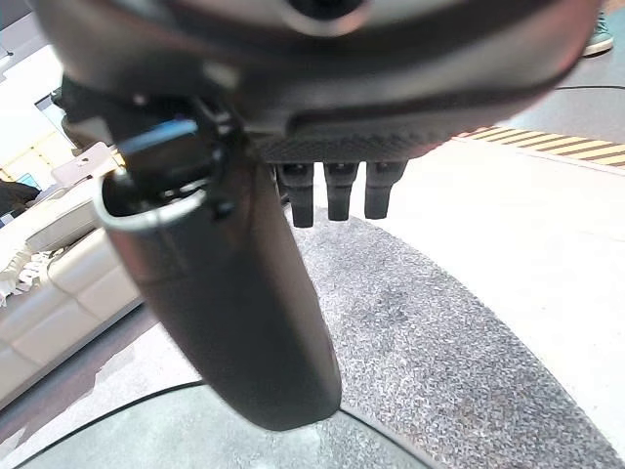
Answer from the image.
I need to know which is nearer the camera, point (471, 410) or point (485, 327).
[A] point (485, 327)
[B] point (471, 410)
[B]
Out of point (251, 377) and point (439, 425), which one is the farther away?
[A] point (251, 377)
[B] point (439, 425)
[B]
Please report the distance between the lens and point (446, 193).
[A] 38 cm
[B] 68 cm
[B]
